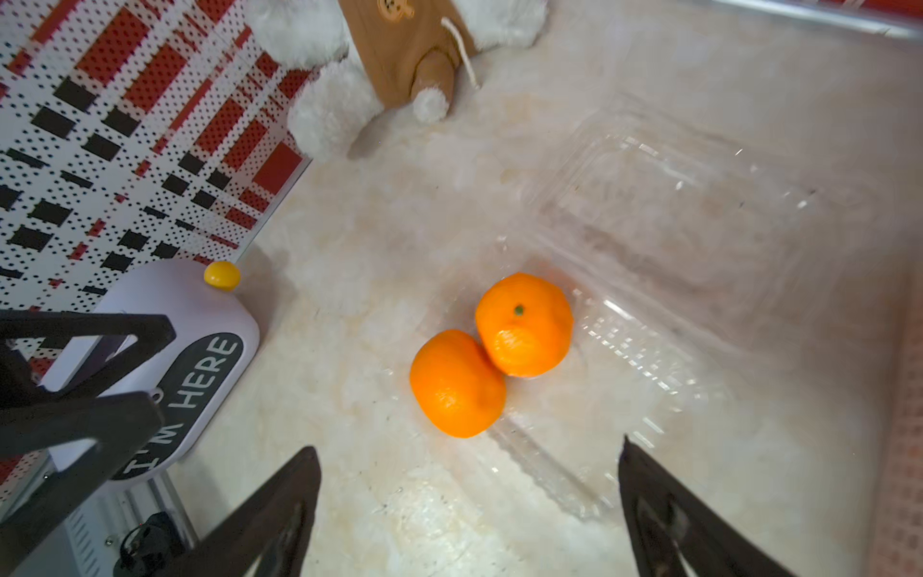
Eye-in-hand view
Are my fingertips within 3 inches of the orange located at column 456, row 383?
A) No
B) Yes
A
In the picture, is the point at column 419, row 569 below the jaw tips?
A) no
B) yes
B
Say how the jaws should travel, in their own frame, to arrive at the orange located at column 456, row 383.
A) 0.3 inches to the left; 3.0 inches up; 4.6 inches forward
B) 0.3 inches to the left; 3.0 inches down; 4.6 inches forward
B
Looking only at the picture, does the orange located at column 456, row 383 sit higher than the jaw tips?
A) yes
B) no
A
